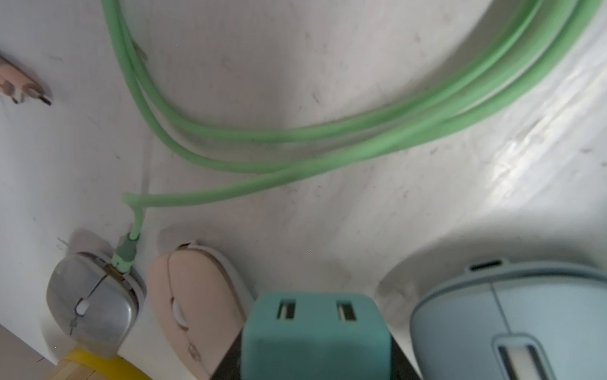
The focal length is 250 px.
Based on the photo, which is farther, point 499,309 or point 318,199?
point 318,199

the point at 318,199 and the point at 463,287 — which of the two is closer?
the point at 463,287

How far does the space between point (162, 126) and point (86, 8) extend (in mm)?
44

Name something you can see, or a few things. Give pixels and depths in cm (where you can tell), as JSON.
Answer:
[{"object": "teal USB charger", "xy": [315, 362]}, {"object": "green plug", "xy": [126, 253], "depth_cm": 14.7}, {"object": "beige mouse", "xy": [196, 311], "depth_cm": 11.5}, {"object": "silver wireless mouse", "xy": [90, 304], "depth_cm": 15.5}, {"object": "light blue mouse", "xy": [540, 343], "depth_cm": 5.9}]

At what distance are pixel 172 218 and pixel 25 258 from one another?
0.192 metres

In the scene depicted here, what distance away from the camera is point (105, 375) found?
8.86 inches

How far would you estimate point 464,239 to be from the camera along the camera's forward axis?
7.9cm

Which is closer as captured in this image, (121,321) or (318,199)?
(318,199)

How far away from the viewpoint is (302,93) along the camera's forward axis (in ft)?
0.256

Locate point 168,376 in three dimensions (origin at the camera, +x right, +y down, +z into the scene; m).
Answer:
(-0.114, 0.148, 0.218)

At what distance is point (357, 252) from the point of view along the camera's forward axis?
0.095 metres

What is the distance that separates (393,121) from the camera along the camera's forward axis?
0.073 meters

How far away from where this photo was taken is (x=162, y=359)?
0.207m

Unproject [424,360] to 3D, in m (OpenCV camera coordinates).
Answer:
(0.037, 0.048, 0.075)

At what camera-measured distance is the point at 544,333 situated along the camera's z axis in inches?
2.32

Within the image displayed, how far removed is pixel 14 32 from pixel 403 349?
0.681 ft

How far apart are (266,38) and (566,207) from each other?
9.4 cm

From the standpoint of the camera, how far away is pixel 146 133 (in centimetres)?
10.9
